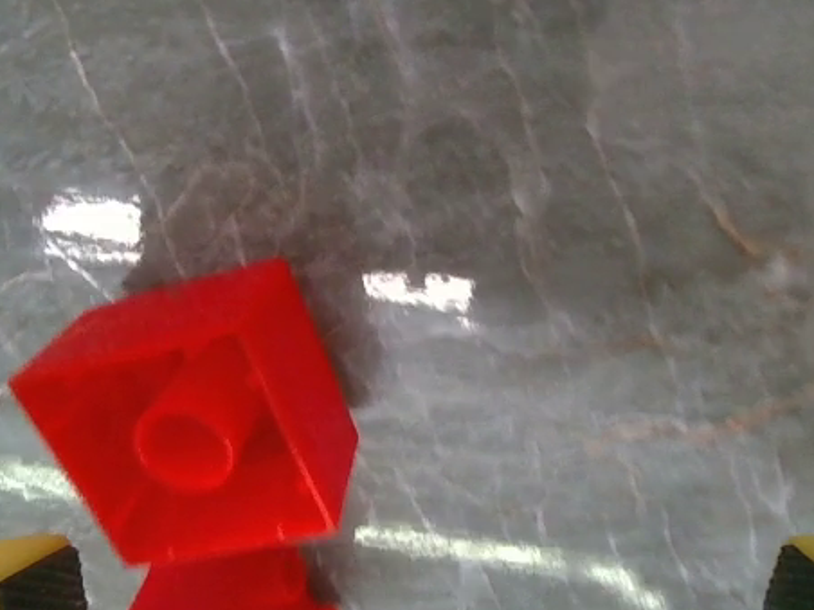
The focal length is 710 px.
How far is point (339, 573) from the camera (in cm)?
12.6
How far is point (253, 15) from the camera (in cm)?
8.5
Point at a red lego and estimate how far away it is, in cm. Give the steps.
Position in the image: (188, 407)
Edge pixels: (63, 466), (337, 382)
Size in the image = √((337 - 63)² + (466 - 382)²) = 287 px
Physical size ≈ 3.6 cm
Depth = focal length · physical size / size in the image = 710 · 3.6 / 287 = 8.9 cm
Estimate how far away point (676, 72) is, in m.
0.084
